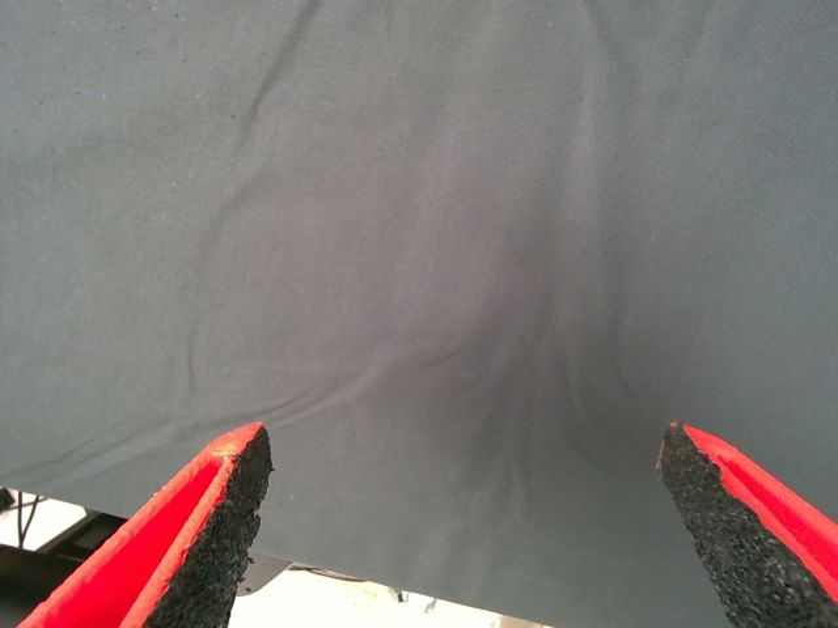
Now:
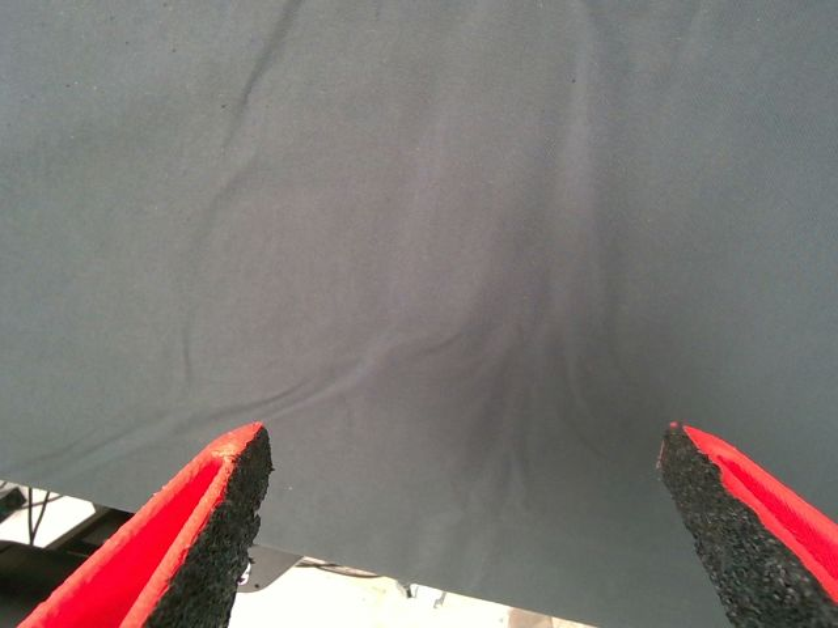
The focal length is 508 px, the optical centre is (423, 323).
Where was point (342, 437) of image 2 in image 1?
[344, 447]
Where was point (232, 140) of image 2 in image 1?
[241, 151]
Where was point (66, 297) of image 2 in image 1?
[69, 304]
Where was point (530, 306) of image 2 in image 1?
[534, 320]
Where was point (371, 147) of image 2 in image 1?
[379, 160]
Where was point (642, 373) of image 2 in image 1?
[643, 387]
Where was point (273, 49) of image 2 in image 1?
[283, 61]
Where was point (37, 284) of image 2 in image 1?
[41, 290]
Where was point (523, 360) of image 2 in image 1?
[525, 372]
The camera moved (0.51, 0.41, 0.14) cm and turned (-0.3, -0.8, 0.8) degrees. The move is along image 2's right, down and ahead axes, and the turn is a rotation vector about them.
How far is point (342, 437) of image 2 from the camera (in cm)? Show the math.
Same point in image 1: (344, 447)
Lens distortion: small
With the camera's turn undone = (344, 447) rotated by (0.3, 0.8, -0.8) degrees = (353, 445)
Parallax in x = 353 − 342 = 11 px
Pixels from centre = 353 − 423 = -70 px
Depth = (focal length × move right − pixels from centre × move ahead) ÷ parallax = (508 × 0.51 − (-70) × 0.14) ÷ 11 = (259.08 − (-9.8)) ÷ 11 = 268.88 ÷ 11 = 24.4 cm
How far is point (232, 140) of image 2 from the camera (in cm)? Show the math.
Same point in image 1: (241, 151)
Lens distortion: small
With the camera's turn undone = (241, 151) rotated by (0.3, 0.8, -0.8) degrees = (246, 151)
Parallax in x = 246 − 232 = 14 px
Pixels from centre = 246 − 423 = -177 px
Depth = (focal length × move right − pixels from centre × move ahead) ÷ parallax = (508 × 0.51 − (-177) × 0.14) ÷ 14 = (259.08 − (-24.78)) ÷ 14 = 283.86 ÷ 14 = 20.3 cm
